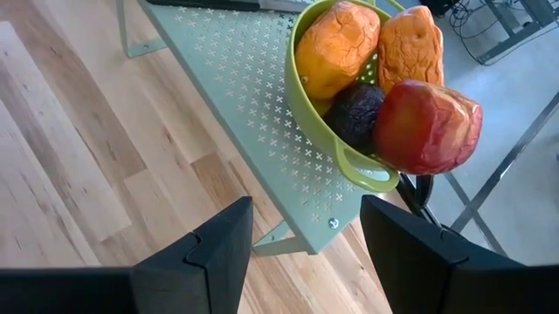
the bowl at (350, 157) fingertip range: 8.5 centimeters
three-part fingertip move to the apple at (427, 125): right by 6.9 centimeters, up by 1.7 centimeters, forward by 5.9 centimeters
